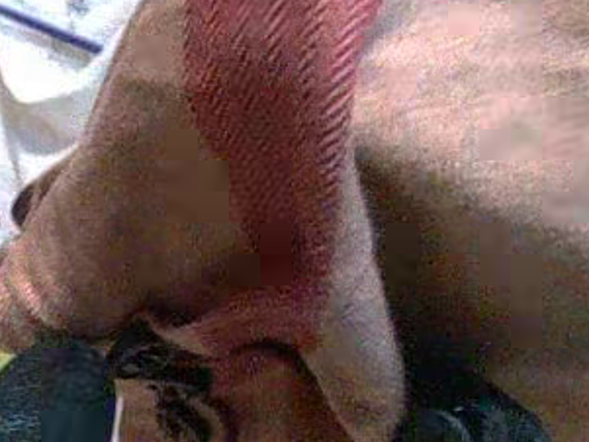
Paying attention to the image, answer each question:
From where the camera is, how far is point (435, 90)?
7.8 cm

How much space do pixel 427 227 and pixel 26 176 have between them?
526mm

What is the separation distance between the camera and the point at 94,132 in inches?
3.42

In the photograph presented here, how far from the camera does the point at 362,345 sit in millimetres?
82

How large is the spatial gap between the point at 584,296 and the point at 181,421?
5.5cm

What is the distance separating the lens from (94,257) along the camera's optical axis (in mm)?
98

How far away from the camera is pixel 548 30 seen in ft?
0.270

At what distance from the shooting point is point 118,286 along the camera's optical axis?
0.099 metres

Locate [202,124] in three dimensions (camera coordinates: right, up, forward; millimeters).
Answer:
(-9, 9, 79)

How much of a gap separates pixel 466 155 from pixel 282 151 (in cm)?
1.7

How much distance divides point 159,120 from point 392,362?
0.035 m

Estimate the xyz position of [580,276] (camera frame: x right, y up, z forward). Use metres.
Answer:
(0.027, -0.006, 0.080)

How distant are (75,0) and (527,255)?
19.06 inches

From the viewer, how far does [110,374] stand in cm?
8.8

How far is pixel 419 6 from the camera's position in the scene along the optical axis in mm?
79

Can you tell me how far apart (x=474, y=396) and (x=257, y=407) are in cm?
3.0

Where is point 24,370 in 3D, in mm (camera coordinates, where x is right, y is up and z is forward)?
(-29, -16, 81)

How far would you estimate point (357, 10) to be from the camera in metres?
0.070
